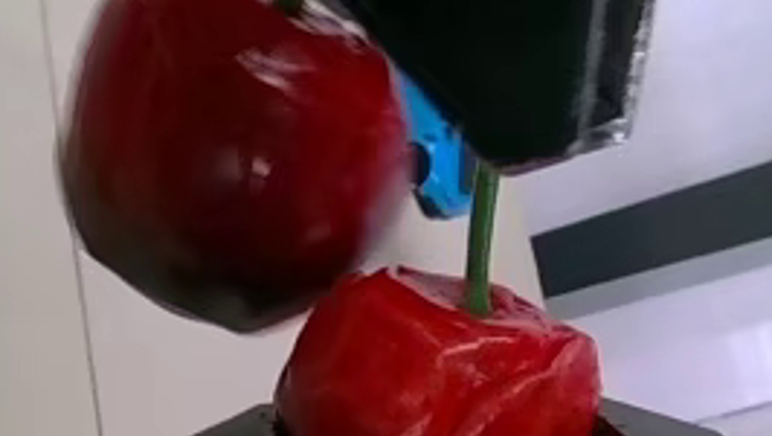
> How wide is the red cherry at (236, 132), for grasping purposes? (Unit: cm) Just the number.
2.8
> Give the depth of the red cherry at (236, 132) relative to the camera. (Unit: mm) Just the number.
86
